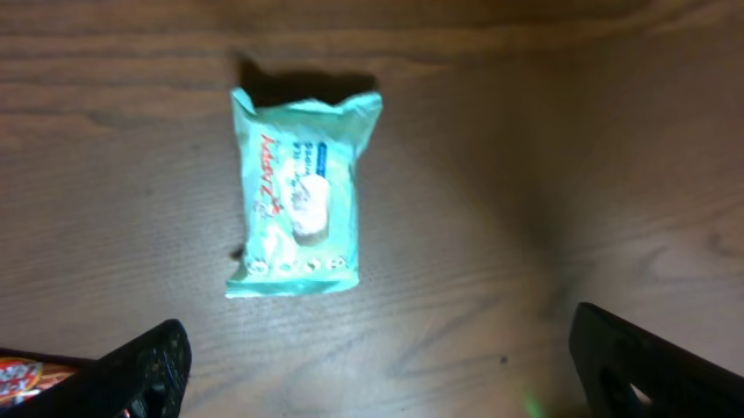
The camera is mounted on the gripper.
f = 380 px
**How much lateral travel brings the tool tip in line with the green packet at x=303, y=138? Answer in a sentence.**
I need to move sideways to line up with the green packet at x=303, y=138, and the move is 34 millimetres left.

**What is the forward (approach-axis) distance from the jaw tips to the green packet at x=303, y=138? Answer in a sentence.**
Only counting the approach direction, the green packet at x=303, y=138 is forward of the fingertip plane by 117 millimetres.

**To aim straight at the green packet at x=303, y=138, how far up or down in the gripper's own frame should the gripper travel? Answer in a sentence.**
Relative to where the jaws point in the wrist view, the green packet at x=303, y=138 is 23 millimetres up.

